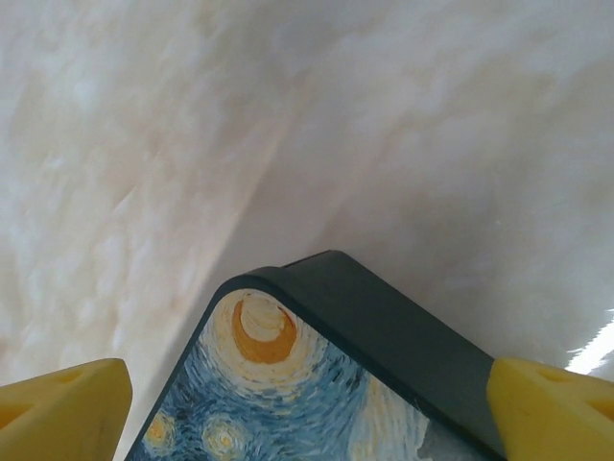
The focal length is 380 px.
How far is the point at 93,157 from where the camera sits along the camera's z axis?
0.225 m

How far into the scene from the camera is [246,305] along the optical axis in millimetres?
109

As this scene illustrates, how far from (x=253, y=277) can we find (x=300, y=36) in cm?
12.1

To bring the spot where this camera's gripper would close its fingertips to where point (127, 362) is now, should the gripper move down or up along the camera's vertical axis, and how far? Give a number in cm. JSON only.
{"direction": "down", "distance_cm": 4.3}

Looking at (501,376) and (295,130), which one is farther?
(295,130)

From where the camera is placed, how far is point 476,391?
11.4cm

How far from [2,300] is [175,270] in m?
0.163

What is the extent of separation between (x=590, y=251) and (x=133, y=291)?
224 millimetres

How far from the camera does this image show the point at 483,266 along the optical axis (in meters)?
0.150

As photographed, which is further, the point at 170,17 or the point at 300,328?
the point at 170,17

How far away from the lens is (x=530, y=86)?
13.9 cm

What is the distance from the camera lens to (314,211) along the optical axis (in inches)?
6.90

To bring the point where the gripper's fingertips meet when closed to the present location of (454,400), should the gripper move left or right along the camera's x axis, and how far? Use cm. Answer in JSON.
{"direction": "right", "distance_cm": 3.9}

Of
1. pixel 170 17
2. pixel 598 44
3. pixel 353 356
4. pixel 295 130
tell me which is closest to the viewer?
pixel 353 356

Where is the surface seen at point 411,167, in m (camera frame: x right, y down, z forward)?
(0.043, -0.028, 0.158)

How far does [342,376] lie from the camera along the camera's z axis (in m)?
0.101

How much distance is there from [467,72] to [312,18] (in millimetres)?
72

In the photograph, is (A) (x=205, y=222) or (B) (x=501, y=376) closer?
(B) (x=501, y=376)

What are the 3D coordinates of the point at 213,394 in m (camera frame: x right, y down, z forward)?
(-0.029, 0.050, 0.117)

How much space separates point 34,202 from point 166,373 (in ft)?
0.481

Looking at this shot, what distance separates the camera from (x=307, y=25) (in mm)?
169

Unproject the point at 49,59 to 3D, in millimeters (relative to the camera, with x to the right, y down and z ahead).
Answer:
(-161, -109, 232)

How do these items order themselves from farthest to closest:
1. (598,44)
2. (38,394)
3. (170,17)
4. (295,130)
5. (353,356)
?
(170,17), (295,130), (598,44), (353,356), (38,394)

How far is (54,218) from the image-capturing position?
0.796ft

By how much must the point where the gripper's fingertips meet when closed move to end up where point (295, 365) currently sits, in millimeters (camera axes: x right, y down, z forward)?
(-4, 1, 12)

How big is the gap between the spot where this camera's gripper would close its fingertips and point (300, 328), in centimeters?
1.4

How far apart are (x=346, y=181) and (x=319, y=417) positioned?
0.326 feet
